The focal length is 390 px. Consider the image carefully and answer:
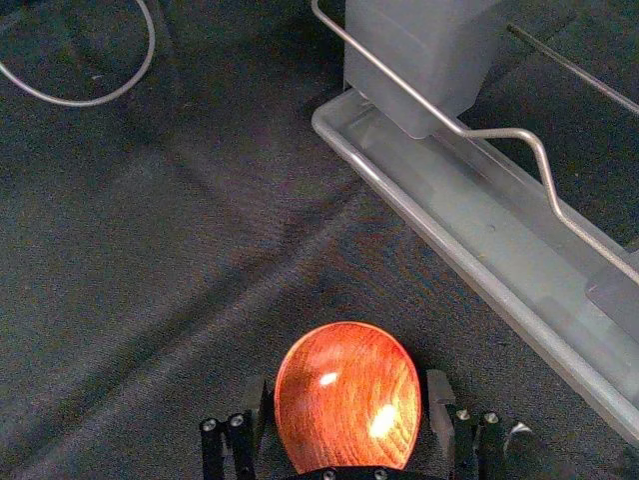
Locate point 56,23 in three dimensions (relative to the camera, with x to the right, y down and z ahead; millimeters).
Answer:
(-194, -161, 288)

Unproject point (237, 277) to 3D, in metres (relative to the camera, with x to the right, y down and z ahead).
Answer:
(-0.044, 0.020, 0.212)

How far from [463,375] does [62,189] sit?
0.818ft

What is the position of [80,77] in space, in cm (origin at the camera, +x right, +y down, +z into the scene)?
(-16.5, -11.3, 26.9)

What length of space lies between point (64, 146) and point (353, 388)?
0.755 ft

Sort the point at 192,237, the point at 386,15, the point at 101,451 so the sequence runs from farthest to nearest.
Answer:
the point at 192,237
the point at 101,451
the point at 386,15

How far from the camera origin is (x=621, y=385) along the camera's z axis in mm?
176

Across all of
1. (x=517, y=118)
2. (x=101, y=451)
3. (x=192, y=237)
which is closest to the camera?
(x=101, y=451)

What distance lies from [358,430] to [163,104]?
227 mm

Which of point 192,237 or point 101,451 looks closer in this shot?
point 101,451

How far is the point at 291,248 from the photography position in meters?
0.217

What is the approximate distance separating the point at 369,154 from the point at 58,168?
0.192 m

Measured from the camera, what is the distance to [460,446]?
4.98 inches

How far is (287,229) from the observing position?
221 mm

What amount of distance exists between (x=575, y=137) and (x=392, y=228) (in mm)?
135

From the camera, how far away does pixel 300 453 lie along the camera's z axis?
0.542 feet

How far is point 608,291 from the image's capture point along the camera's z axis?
148 millimetres

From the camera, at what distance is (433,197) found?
0.711ft

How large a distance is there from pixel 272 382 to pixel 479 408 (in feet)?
0.325

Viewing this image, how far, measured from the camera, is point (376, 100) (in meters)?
0.200

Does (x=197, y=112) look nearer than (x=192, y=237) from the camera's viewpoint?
No

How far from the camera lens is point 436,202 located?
0.708 ft
